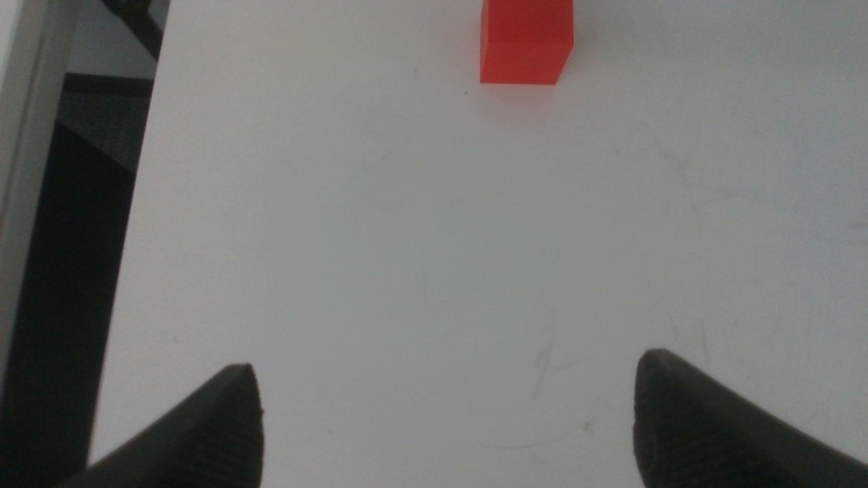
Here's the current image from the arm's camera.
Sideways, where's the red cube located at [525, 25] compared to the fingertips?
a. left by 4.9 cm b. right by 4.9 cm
b. right by 4.9 cm
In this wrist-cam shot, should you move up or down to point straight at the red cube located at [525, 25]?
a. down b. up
b. up
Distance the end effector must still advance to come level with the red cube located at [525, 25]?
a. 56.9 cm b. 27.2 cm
b. 27.2 cm
